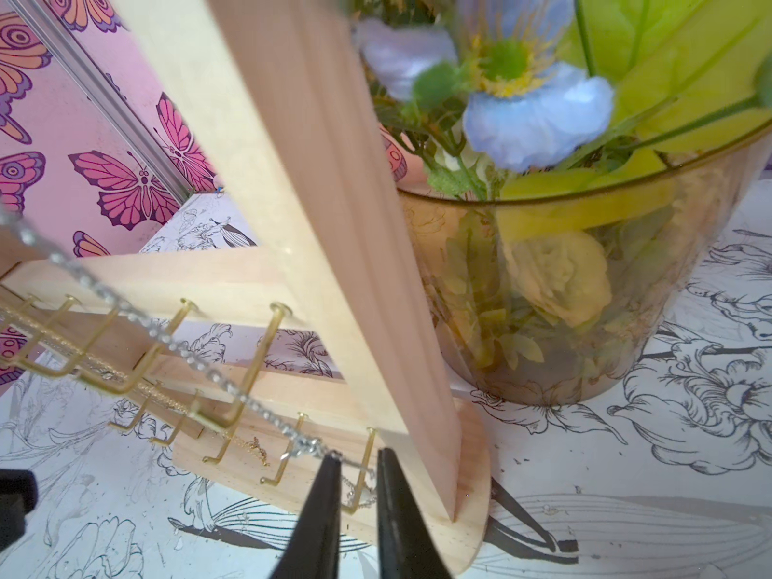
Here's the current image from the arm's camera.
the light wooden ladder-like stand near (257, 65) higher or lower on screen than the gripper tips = Higher
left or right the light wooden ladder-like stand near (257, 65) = Left
